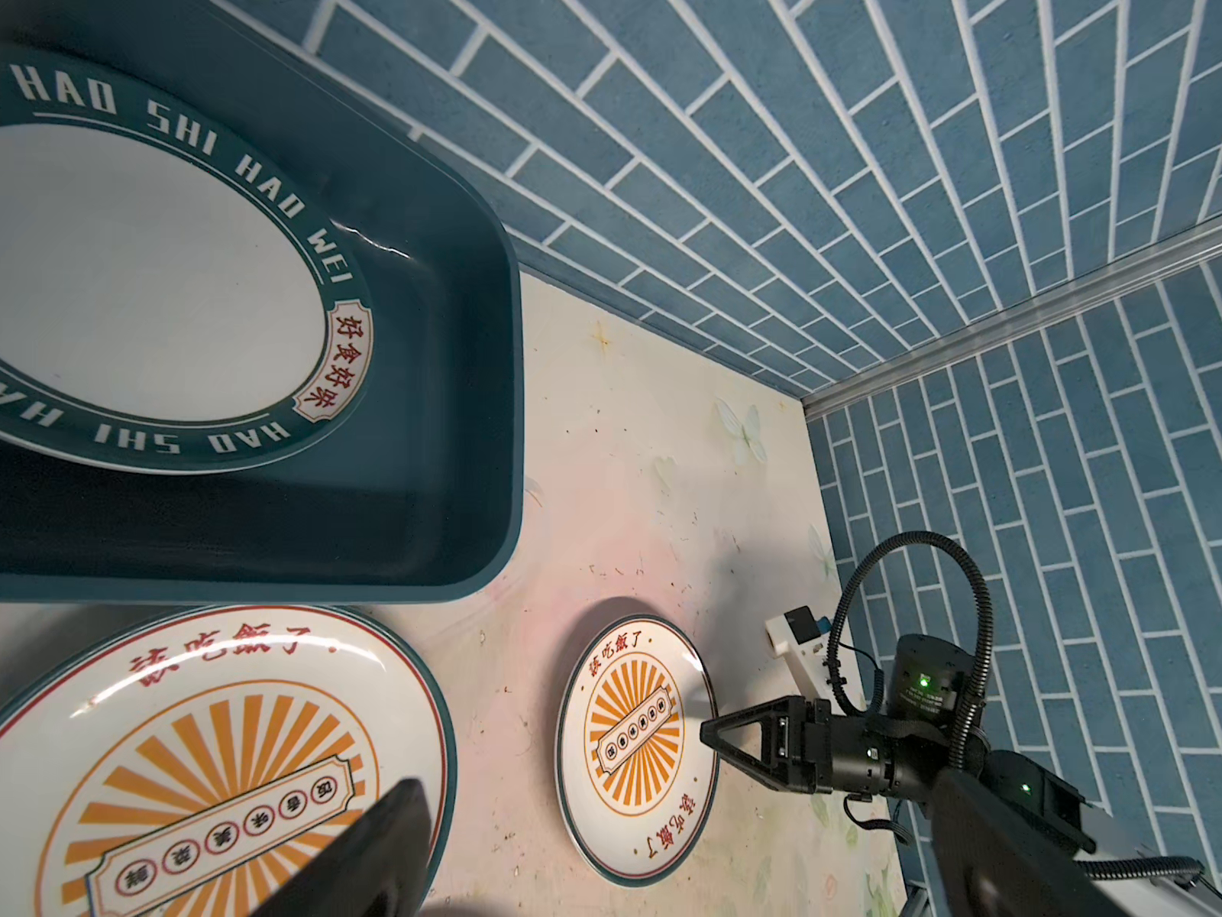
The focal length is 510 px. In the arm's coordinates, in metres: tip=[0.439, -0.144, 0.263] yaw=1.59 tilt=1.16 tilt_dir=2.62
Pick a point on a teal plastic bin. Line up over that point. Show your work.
Teal plastic bin: pixel (456, 380)
Spot straight below the gripper: (265, 781)
Offset right in the picture ≈ 0.038 m
Offset up in the picture ≈ 0.225 m
Picture right, in the arm's axes = (cos(yaw), sin(yaw)) = (cos(1.59), sin(1.59)) = (-0.019, 1.000)
Picture up, in the arm's axes = (-sin(yaw), cos(yaw)) = (-1.000, -0.019)
Move = offset right · picture right + offset up · picture up = 0.038 · (-0.019, 1.000) + 0.225 · (-1.000, -0.019) = (-0.226, 0.034) m
Goal = tip + move = (0.439, -0.144) + (-0.226, 0.034) = (0.213, -0.110) m
Length of the move = √((-0.226)² + 0.034²) = 0.229 m
Already lined up (within 0.02 m)? 0.229 ≥ 0.02, so no
